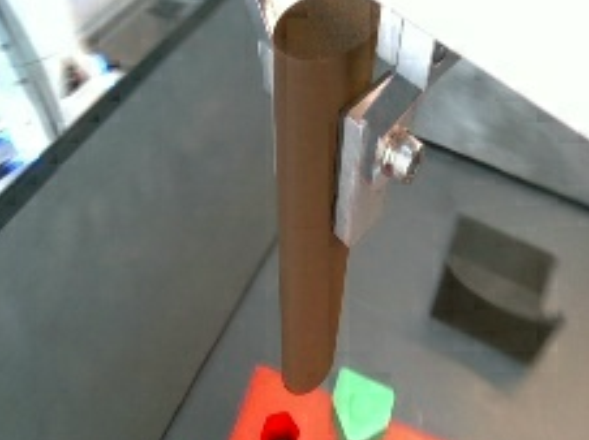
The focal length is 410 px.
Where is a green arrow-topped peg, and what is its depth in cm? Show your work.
Location: (360, 404)
Endpoints: (337, 430), (384, 430)
Span in pixels = 384 - 337 = 47 px
True span ≈ 3.1 cm
Depth = focal length × true span / span in pixels = 410 × 3.1 / 47 = 27.0 cm
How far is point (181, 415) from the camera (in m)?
0.436
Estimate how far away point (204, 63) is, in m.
0.493
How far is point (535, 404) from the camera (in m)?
0.434
